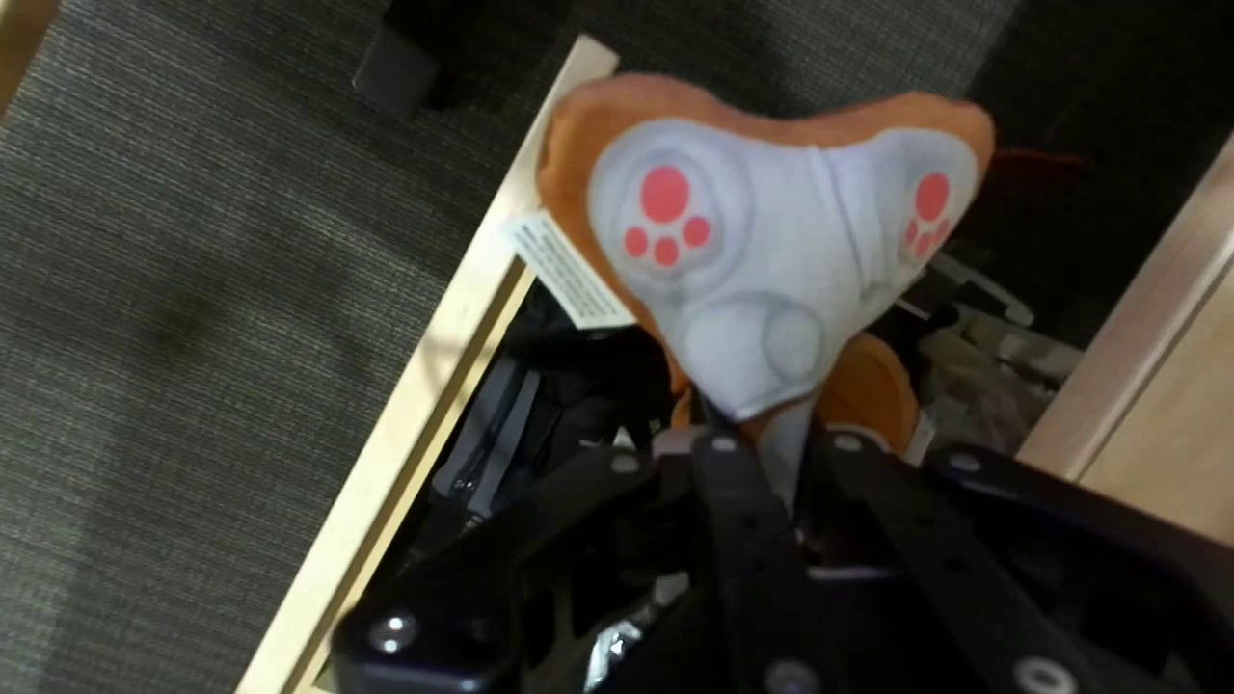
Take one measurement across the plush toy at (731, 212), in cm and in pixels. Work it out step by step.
Actual span: about 7.3 cm
Edge pixels: (557, 107), (887, 307)
Apparent span = sqrt((887 - 557)^2 + (307 - 107)^2) = 386 px
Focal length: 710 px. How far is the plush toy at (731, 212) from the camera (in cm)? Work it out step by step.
Distance from the camera = focal length * actual span / apparent span = 710 * 7.3 / 386 = 13.4 cm
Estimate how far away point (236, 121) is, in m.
0.911
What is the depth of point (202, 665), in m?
1.089
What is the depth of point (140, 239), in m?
0.935
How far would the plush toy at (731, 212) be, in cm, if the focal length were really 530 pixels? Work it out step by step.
Distance from the camera = focal length * actual span / apparent span = 530 * 7.3 / 386 = 10.0 cm
